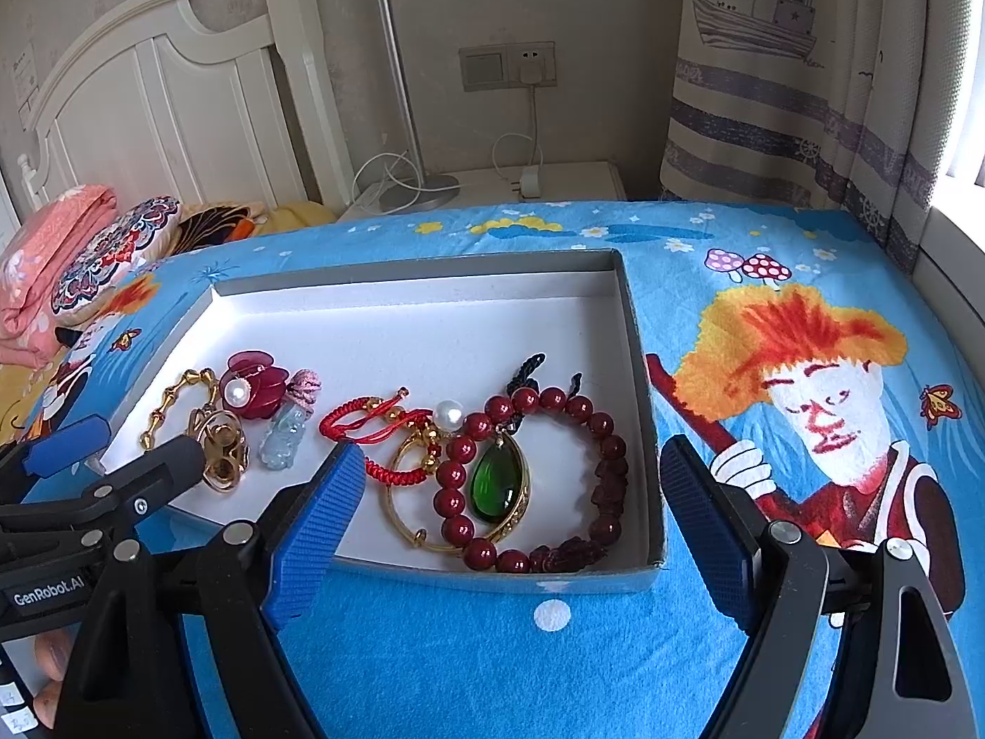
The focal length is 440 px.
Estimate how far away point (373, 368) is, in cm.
23.0
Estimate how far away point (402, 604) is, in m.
0.136
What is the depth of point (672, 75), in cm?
67.4
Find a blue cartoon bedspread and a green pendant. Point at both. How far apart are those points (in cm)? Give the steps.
Blue cartoon bedspread: pixel (822, 393), depth ~ 18.1 cm
Green pendant: pixel (498, 475), depth ~ 16.3 cm
Gap in the image plane ~ 16.7 cm
Depth gap = 18.1 - 16.3 = 1.8 cm
Total distance = sqrt(gap in the image plane**2 + depth gap**2) = sqrt(16.7**2 + 1.8**2) = 16.8 cm
